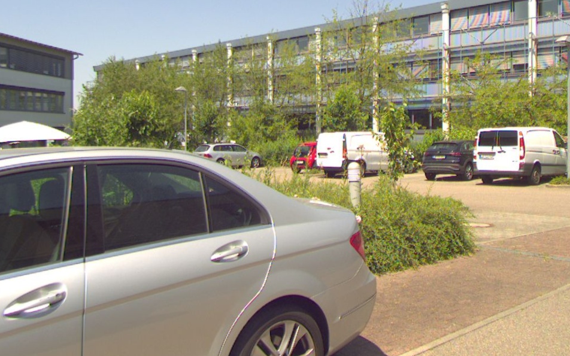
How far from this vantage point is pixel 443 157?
21.9m

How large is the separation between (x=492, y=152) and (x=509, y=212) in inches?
282

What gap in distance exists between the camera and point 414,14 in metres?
41.6

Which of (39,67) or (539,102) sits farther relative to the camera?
(39,67)

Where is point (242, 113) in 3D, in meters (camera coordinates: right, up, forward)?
(-3.59, 5.35, 50.84)

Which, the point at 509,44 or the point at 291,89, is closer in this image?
the point at 509,44

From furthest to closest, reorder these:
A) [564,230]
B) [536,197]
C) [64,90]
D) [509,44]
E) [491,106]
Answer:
[64,90] → [509,44] → [491,106] → [536,197] → [564,230]

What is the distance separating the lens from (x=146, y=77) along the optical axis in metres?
50.1

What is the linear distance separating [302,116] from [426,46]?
14.1m

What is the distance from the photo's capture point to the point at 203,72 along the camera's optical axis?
44.8 meters

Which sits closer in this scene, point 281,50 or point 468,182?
point 468,182

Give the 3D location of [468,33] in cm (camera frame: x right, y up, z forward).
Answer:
(1210, 913, 3843)

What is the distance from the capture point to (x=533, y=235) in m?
9.26

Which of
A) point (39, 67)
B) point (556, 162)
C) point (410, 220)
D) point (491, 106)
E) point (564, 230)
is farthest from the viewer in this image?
point (39, 67)

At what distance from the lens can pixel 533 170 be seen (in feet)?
62.8

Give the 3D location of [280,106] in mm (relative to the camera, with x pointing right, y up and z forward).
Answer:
(-308, 5270, 44745)

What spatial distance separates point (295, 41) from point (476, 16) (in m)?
14.8

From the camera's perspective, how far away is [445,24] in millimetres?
39018

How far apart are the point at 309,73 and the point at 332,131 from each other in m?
21.1

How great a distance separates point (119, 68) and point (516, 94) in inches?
1315

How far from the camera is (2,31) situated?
148 feet

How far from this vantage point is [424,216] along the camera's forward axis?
772cm

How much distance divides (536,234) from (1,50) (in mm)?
47424
